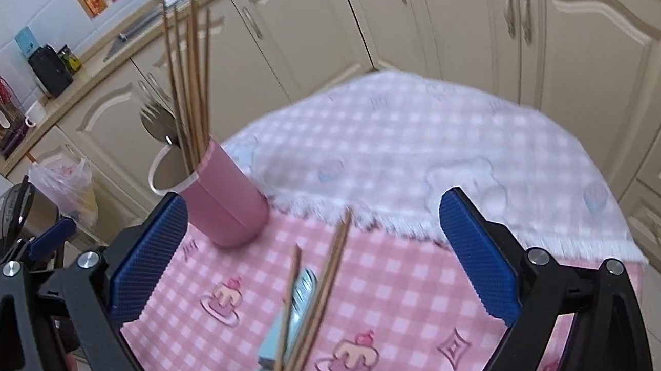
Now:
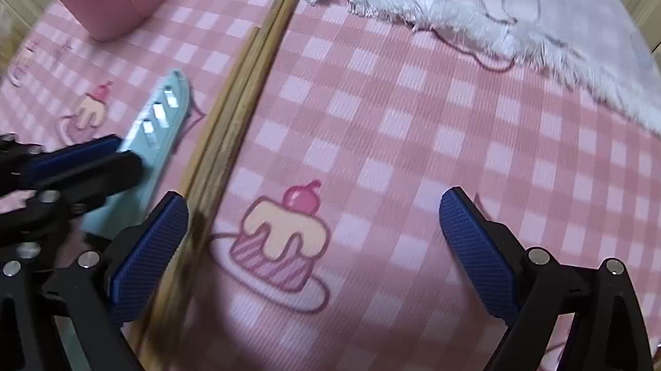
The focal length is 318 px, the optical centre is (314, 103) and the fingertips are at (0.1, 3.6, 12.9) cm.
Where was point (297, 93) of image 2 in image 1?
[358, 286]
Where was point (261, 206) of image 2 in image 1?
[344, 344]
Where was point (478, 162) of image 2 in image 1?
[456, 312]
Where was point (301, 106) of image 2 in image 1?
[361, 293]
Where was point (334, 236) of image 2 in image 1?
[380, 355]
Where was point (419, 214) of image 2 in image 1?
[422, 340]
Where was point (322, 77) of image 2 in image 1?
[371, 277]
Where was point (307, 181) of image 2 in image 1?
[366, 331]
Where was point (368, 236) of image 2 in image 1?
[397, 353]
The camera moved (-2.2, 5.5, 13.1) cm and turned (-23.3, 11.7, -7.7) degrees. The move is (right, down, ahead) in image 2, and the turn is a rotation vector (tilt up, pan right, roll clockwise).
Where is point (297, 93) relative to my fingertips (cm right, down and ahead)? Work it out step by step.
Same point in image 1: (358, 286)
Lens distortion: too large to triangulate
Depth ≈ 14.5 cm
Right of the camera = (x - centre x) · depth / focal length = (297 - 314) · 14.5 / 318 = -0.8 cm
Down from the camera = (y - centre y) · depth / focal length = (93 - 103) · 14.5 / 318 = -0.5 cm
Offset = (right, down, depth) - fingertips = (-0.8, -0.5, 14.5) - (0.1, 3.6, 12.9) = (-0.9, -4.1, 1.6) cm
If I closed now, would that point be between the fingertips? no
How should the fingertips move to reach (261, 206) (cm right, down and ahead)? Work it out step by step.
Same point in image 1: (344, 344)
Lens distortion: too large to triangulate
Depth ≈ 12.4 cm
Right of the camera ≈ -2.2 cm
Down from the camera ≈ 4.2 cm
Offset = (right, down, depth) - fingertips = (-2.2, 4.2, 12.4) - (0.1, 3.6, 12.9) = (-2.3, 0.6, -0.5) cm
If I closed now, would that point be between the fingertips? maybe
